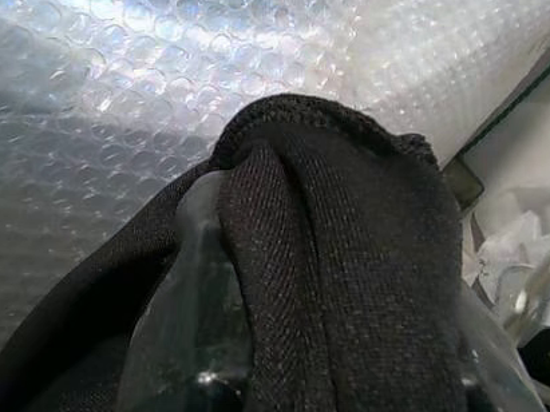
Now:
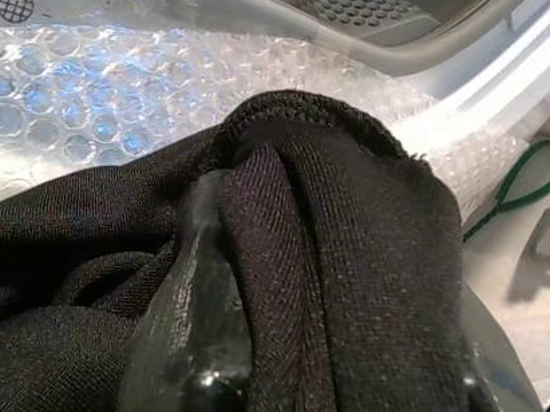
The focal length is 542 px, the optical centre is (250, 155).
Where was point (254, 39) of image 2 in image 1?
out of view
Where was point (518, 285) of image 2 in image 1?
out of view
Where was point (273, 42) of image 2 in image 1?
out of view
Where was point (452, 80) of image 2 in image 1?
out of view
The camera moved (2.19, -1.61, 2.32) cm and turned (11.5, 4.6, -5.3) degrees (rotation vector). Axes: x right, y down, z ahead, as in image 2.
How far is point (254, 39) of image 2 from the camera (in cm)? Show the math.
In image 1: out of view, so can't triangulate
Depth ≈ 18.0 cm
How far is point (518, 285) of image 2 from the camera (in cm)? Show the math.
In image 1: out of view, so can't triangulate
Depth ≈ 55.5 cm
